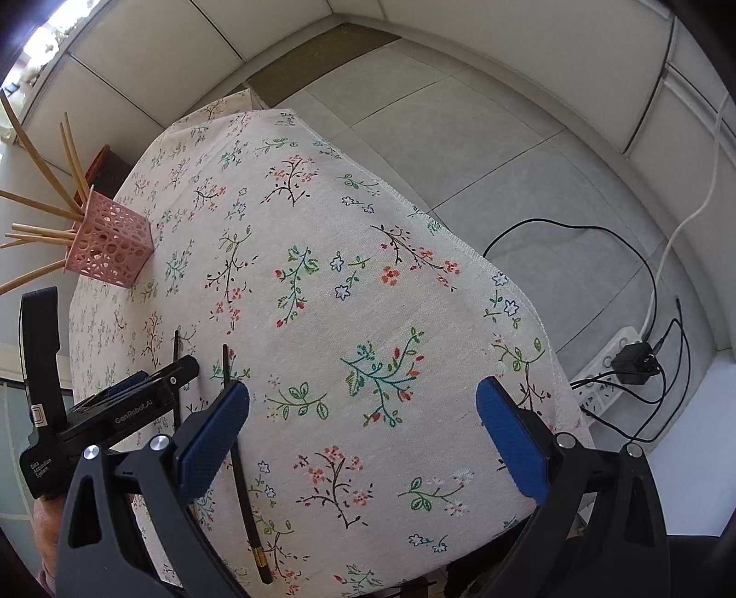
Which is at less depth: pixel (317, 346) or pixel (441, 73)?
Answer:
Pixel (317, 346)
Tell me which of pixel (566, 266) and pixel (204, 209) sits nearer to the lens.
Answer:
Pixel (204, 209)
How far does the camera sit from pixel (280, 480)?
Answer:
15.2 centimetres
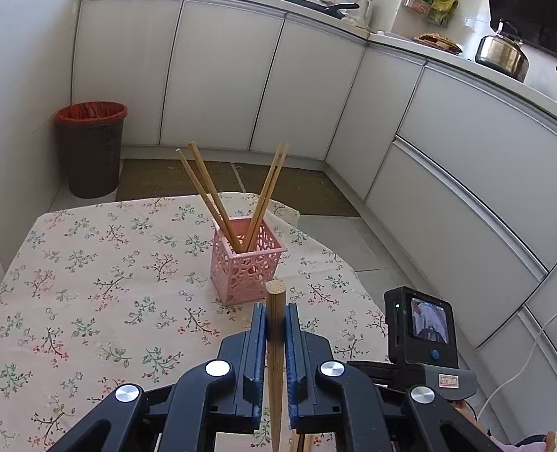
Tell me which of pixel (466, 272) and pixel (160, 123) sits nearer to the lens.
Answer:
Pixel (466, 272)
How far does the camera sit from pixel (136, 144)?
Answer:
110.6 centimetres
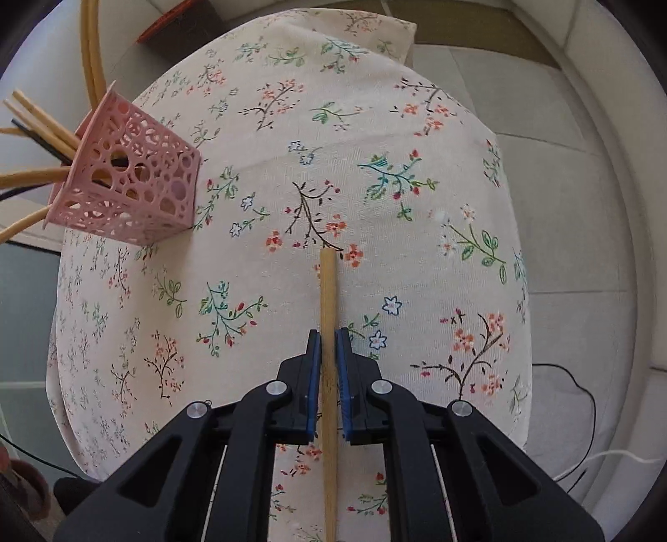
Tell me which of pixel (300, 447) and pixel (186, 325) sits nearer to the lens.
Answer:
Pixel (300, 447)
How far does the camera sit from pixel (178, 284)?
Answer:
16.0 centimetres
